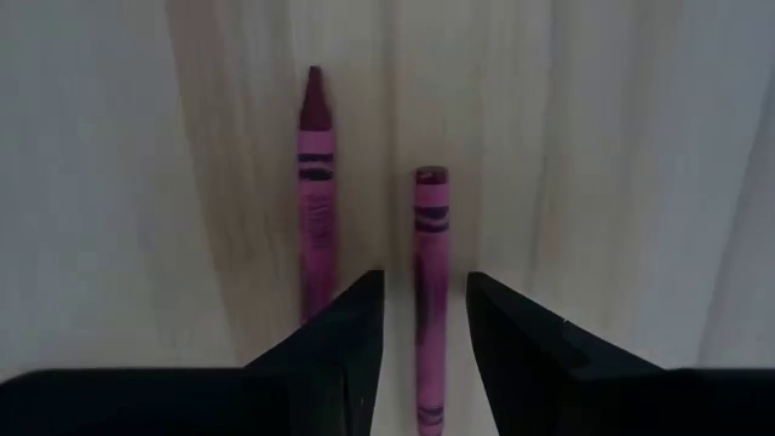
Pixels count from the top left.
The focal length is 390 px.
Question: How big is the gap between the gripper tips and the magenta crayon located at (431, 179)? Write numbers in words.
Answer: three centimetres

